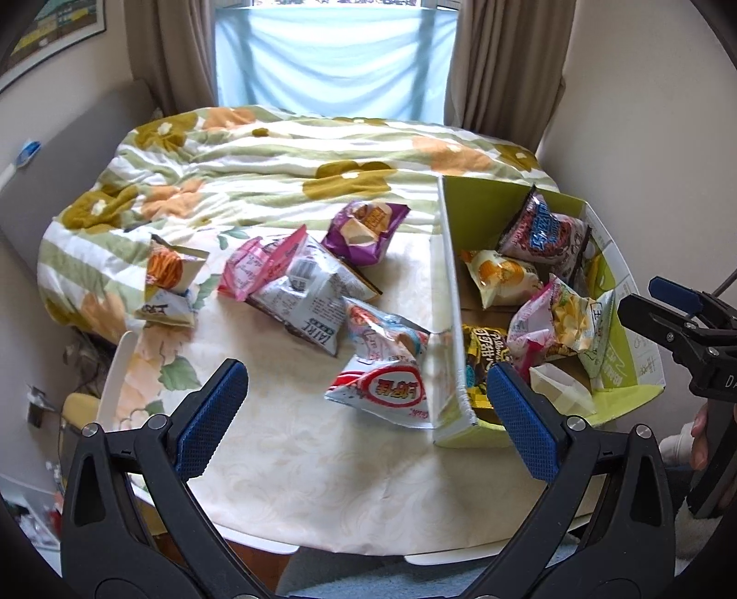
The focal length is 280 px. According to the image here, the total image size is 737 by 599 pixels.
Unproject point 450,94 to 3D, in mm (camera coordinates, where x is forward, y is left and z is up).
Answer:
(1118, -404, 905)

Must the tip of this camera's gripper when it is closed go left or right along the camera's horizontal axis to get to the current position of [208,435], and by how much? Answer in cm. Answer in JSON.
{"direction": "left", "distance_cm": 5.1}

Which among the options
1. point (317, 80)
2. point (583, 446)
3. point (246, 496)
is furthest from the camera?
point (317, 80)

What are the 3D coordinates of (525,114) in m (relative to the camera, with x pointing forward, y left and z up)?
(1.091, -0.802, 0.849)

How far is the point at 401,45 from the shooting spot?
1035 mm

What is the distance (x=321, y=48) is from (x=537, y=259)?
1.43 metres

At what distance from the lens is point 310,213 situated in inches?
28.39

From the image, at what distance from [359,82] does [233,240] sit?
4.097ft

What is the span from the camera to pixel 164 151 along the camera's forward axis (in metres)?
0.84

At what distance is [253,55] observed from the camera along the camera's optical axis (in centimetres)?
104.1

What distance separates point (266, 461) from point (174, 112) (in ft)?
5.45

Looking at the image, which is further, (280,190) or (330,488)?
(280,190)

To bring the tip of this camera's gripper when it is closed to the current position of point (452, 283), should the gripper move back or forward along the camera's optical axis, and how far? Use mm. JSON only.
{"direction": "forward", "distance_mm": 104}

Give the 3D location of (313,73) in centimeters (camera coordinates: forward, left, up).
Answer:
(116.3, 27.6, 107.2)

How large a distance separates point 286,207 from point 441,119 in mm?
1103

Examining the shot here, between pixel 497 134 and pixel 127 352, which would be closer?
pixel 127 352

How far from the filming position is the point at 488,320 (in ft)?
1.14

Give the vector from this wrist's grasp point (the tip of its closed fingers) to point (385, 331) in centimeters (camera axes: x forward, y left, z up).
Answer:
(12.7, -1.7, -1.2)

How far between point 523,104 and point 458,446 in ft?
4.91

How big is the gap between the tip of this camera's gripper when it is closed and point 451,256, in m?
0.15

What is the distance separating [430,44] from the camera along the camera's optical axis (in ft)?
3.33

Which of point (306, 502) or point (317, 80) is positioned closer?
point (306, 502)

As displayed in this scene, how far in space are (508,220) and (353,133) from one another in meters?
0.81

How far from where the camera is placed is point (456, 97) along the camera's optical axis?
1095mm

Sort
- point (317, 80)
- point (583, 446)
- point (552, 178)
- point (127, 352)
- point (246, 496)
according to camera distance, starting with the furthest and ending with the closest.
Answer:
point (317, 80) > point (552, 178) > point (127, 352) > point (246, 496) > point (583, 446)

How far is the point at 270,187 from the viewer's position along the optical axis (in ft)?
2.64

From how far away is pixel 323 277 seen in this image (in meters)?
0.29
